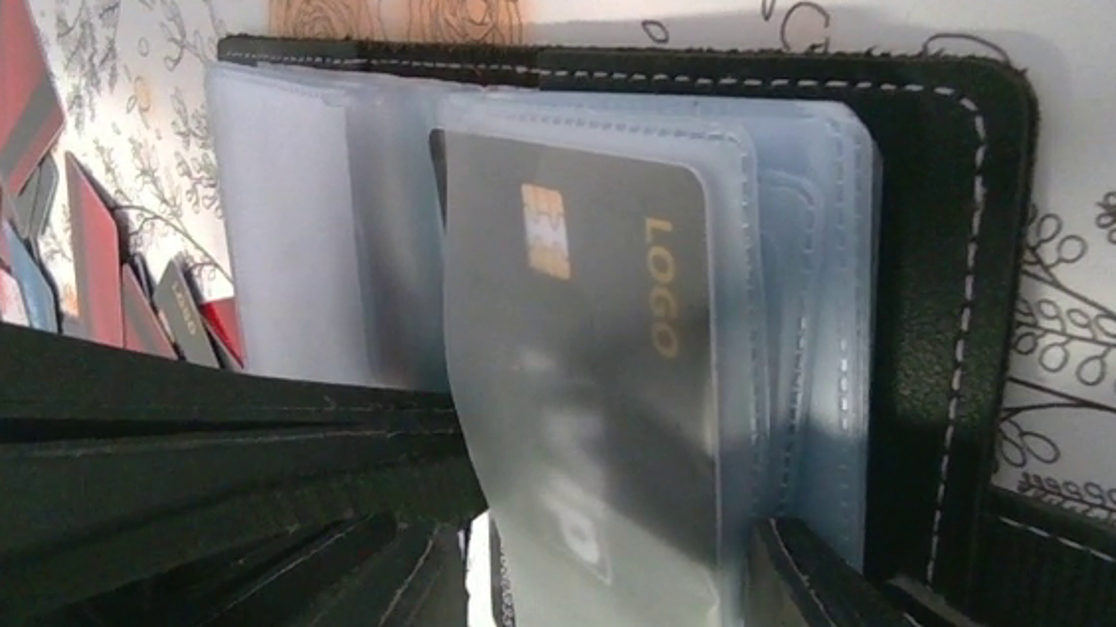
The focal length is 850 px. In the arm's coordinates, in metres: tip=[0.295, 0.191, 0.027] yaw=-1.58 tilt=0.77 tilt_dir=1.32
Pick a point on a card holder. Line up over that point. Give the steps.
Card holder: at (1059, 612)
Where the gripper would land: (655, 540)
Offset right in the picture ≈ 0.041 m
Offset up in the picture ≈ 0.005 m (as if seen from straight overhead; perspective puts the point's pixel below the landing spot)
Picture right, in the arm's axes = (cos(yaw), sin(yaw)) = (cos(-1.58), sin(-1.58)) = (-0.009, -1.000)
Picture up, in the arm's axes = (-sin(yaw), cos(yaw)) = (1.000, -0.009)
Move = offset right × picture right + offset up × picture up = 0.041 × (-0.009, -1.000) + 0.005 × (1.000, -0.009) = (0.005, -0.041) m
Goal = tip + move = (0.295, 0.191) + (0.005, -0.041) = (0.300, 0.150) m
Distance to move = √(0.005² + (-0.041)²) = 0.041 m
Already lined up (within 0.02 m)? 0.041 ≥ 0.02, so no
